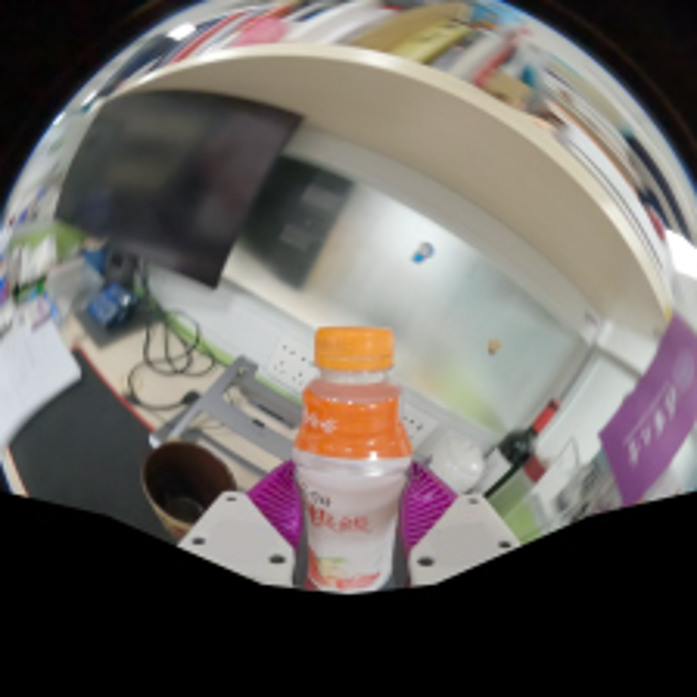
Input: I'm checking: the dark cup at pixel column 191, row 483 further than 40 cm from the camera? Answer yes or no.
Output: no
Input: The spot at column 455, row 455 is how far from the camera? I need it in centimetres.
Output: about 38.0 cm
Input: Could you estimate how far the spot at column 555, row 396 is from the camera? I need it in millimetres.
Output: about 415 mm
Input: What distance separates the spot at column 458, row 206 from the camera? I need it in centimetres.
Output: about 35.8 cm
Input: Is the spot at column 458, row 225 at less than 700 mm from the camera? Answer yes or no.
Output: yes
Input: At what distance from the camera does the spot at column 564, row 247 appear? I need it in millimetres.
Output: about 254 mm
